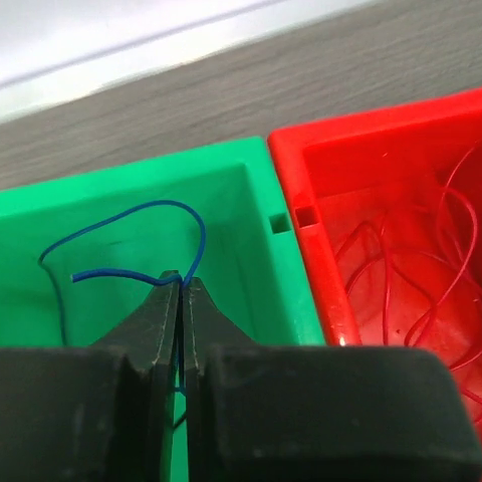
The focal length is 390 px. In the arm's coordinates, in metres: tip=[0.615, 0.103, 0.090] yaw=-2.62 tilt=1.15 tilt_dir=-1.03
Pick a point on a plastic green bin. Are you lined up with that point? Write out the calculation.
Plastic green bin: pixel (251, 271)
Where the gripper would land, going straight down: (186, 305)
Offset right in the image ≈ 0.031 m
Offset up in the image ≈ 0.011 m
Image right, in the arm's axes = (cos(yaw), sin(yaw)) = (cos(-2.62), sin(-2.62)) = (-0.867, -0.498)
Image up, in the arm's axes = (-sin(yaw), cos(yaw)) = (0.498, -0.867)
Move = offset right × image right + offset up × image up = 0.031 × (-0.867, -0.498) + 0.011 × (0.498, -0.867) = (-0.021, -0.025) m
Goal = tip + move = (0.615, 0.103) + (-0.021, -0.025) = (0.594, 0.078) m
Distance to move = √((-0.021)² + (-0.025)²) = 0.033 m
Lined up (within 0.02 m)? 0.033 ≥ 0.02, so no
